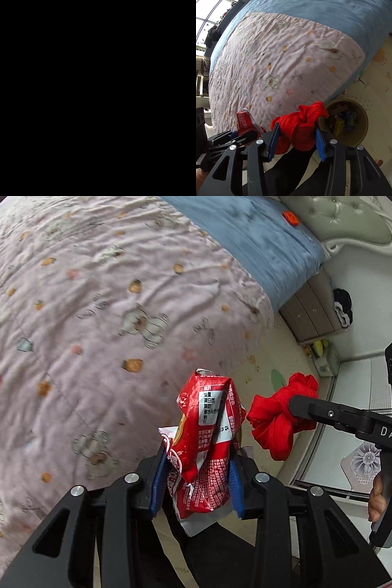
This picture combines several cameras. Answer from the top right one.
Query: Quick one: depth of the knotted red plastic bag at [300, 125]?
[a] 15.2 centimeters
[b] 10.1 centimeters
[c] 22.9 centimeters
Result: b
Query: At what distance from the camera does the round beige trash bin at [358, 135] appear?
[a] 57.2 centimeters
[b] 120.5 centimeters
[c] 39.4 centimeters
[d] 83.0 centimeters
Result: c
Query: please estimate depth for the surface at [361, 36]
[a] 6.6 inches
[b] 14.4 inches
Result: a
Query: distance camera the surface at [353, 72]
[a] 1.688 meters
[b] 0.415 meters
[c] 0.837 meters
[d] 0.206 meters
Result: d
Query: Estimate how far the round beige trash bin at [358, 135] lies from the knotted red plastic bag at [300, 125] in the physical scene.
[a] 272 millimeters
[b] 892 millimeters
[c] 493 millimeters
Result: c
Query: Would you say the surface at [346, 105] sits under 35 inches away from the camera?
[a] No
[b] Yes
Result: b
